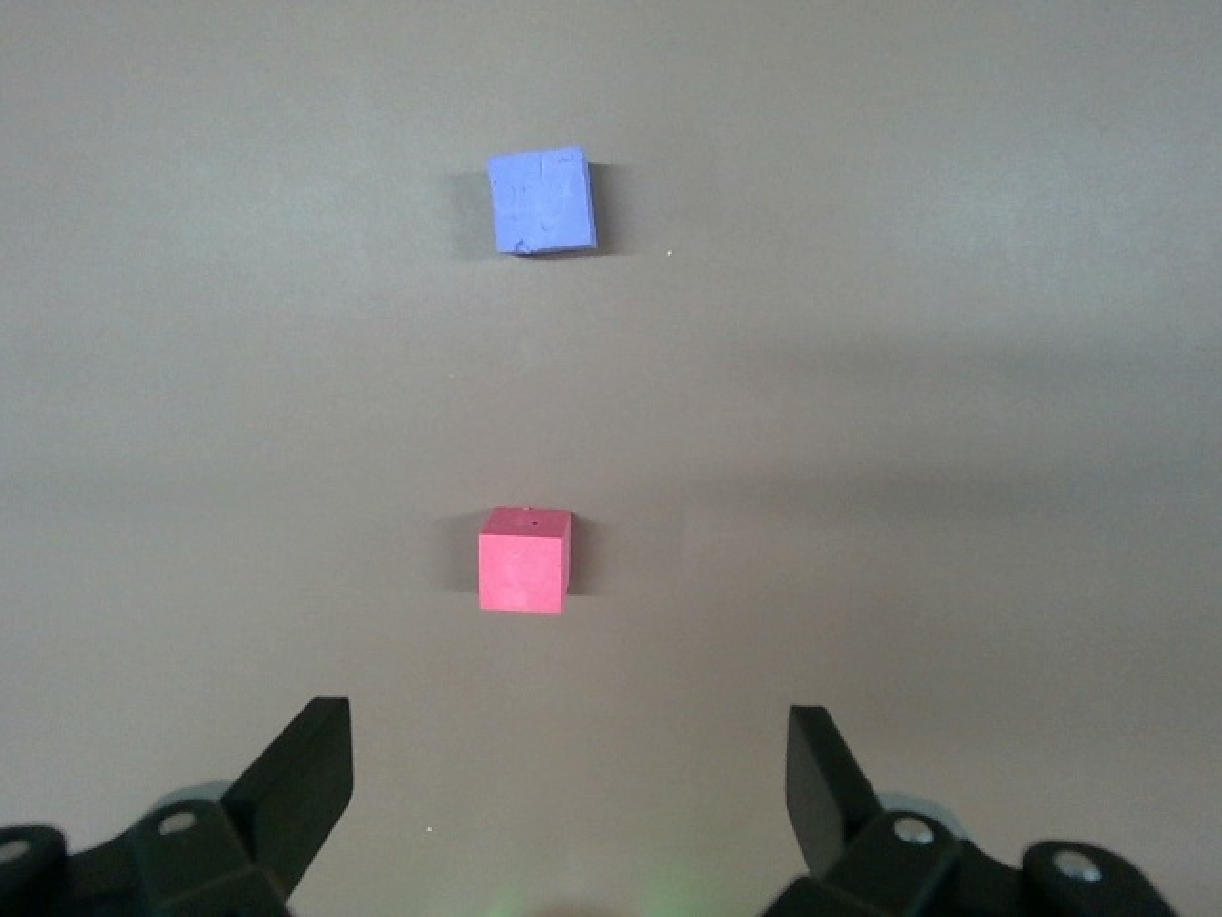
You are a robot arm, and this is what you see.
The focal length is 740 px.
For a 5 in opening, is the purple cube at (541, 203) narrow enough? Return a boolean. True
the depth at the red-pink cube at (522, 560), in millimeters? Around 526 mm
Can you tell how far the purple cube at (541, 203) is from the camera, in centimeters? Around 46.6 cm
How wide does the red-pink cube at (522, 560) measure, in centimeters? Around 6.5 cm
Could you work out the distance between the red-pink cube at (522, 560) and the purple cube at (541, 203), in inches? Around 9.5 in
